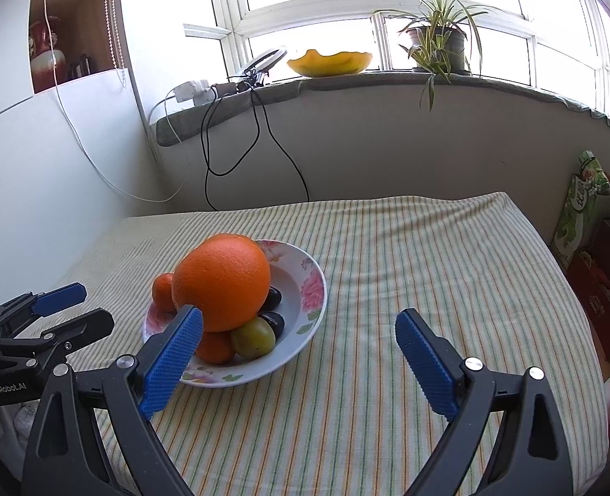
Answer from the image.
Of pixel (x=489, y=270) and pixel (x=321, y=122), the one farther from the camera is pixel (x=321, y=122).
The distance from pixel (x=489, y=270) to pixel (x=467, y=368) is 21.3 centimetres.
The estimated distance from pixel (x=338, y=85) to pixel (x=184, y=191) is 48.8 centimetres.
